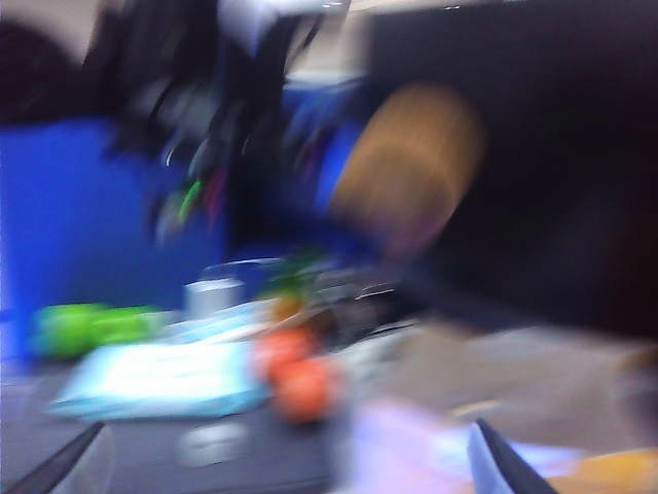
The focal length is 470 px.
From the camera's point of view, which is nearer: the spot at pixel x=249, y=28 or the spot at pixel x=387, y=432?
spot at pixel x=249, y=28
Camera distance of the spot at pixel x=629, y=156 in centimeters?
44.1
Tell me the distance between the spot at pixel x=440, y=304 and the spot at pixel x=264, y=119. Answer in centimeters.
44.6
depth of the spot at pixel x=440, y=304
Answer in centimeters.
63.1
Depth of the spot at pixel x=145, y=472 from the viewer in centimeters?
51.9
